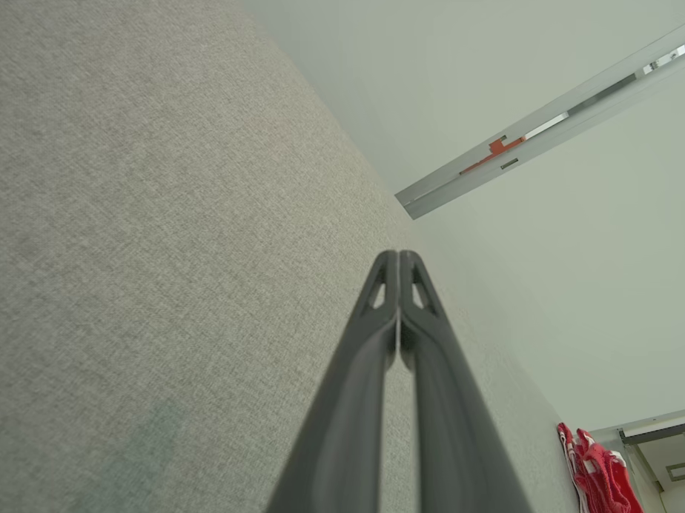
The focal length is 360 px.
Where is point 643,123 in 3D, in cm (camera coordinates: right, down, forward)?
(53.4, -23.7, 56.4)

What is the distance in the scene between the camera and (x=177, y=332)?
173 mm

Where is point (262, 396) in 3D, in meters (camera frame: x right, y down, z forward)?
(-0.039, 0.071, 0.190)

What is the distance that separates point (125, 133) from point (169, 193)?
0.037 meters

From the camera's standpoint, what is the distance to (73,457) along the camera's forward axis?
0.133 m

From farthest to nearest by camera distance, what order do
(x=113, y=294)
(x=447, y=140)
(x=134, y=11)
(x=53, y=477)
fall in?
(x=447, y=140) > (x=134, y=11) > (x=113, y=294) > (x=53, y=477)

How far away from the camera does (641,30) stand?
49.2 centimetres

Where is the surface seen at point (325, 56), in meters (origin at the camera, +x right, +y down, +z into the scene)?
(-0.031, -0.366, 0.649)

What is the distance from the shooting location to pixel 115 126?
19.2cm

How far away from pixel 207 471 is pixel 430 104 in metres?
0.652

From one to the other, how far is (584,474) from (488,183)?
20.67 inches

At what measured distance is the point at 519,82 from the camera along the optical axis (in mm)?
585

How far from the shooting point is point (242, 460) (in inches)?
6.76

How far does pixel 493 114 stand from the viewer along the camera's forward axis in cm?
62.5

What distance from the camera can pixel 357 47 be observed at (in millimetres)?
625

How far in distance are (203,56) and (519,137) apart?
1.883 ft

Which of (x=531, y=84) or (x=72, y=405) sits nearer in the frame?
(x=72, y=405)

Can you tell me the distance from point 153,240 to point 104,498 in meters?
0.104

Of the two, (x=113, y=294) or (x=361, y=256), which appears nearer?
(x=113, y=294)

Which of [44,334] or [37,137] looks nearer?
[44,334]

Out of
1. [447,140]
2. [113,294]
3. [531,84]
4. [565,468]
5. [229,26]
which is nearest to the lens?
[113,294]

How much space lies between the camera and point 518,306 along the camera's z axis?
2.789ft

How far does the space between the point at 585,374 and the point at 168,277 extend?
1.104m
